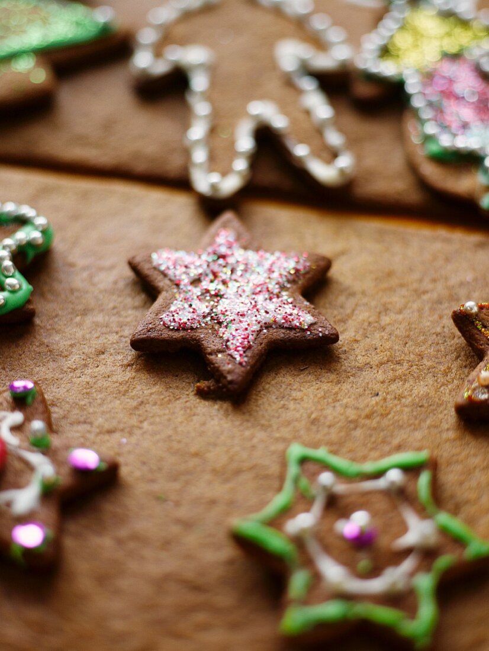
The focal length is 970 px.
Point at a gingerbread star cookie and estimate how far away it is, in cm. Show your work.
Position in the image: (230, 304)
Endpoints: (156, 302), (330, 324)
Span in the image = sqrt((330 - 156)^2 + (324 - 302)^2) = 175 px
Physical span: about 4.7 cm
Depth = focal length * physical span / span in the image = 970 * 4.7 / 175 = 26.1 cm
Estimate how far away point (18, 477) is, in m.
0.23
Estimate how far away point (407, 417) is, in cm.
25.1
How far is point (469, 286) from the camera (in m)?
0.28
